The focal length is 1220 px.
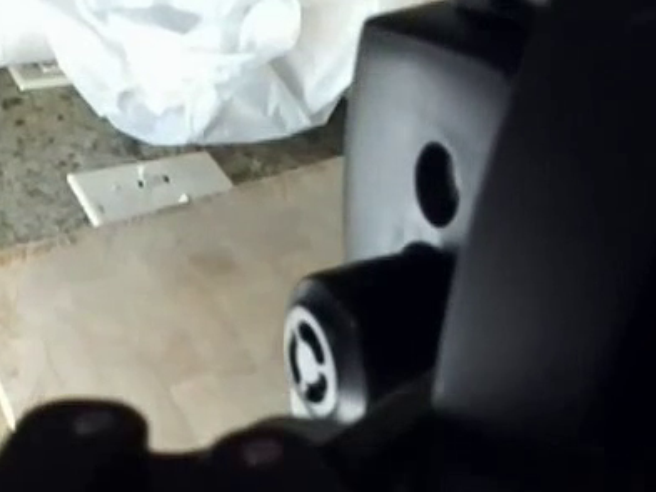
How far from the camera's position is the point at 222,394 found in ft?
2.160

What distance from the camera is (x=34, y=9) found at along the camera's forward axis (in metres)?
0.934

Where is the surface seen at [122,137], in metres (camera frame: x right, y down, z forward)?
(-0.163, -0.086, 0.967)

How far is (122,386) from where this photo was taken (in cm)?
66.4

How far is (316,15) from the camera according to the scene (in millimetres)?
876

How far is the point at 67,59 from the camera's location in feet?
3.032

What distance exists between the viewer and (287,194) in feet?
2.697

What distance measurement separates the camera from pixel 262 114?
3.011ft

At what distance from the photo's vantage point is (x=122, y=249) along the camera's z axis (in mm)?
762

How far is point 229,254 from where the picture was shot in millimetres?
763
